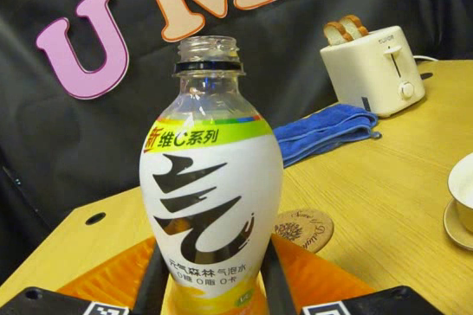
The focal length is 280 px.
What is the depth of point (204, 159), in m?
0.089
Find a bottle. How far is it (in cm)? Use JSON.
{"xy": [210, 191], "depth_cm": 8.9}
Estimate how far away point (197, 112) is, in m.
0.099
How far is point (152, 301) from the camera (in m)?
0.085
